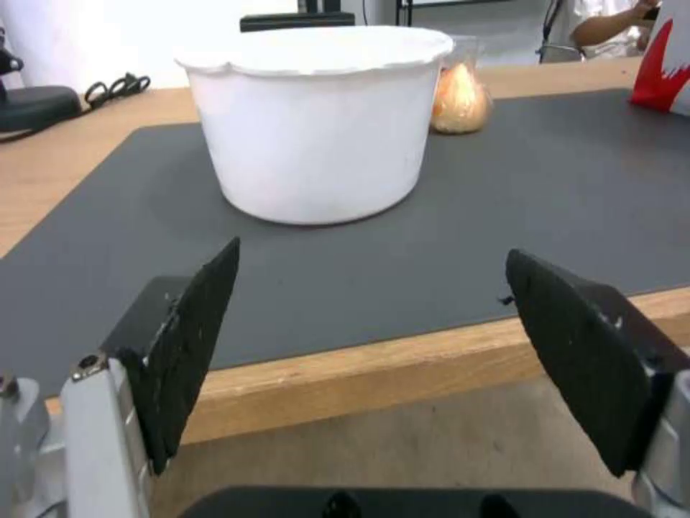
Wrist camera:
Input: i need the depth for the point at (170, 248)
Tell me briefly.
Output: Looking through the camera, the point at (170, 248) is about 25.5 centimeters away.
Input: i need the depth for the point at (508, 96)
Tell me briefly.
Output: Looking through the camera, the point at (508, 96) is about 57.0 centimeters away.
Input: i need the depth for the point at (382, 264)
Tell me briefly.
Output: Looking through the camera, the point at (382, 264) is about 23.7 centimeters away.
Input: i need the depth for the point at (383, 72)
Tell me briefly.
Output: Looking through the camera, the point at (383, 72) is about 22.2 centimeters away.
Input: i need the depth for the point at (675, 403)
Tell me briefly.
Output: Looking through the camera, the point at (675, 403) is about 6.9 centimeters away.
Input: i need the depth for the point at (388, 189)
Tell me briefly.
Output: Looking through the camera, the point at (388, 189) is about 27.5 centimeters away.
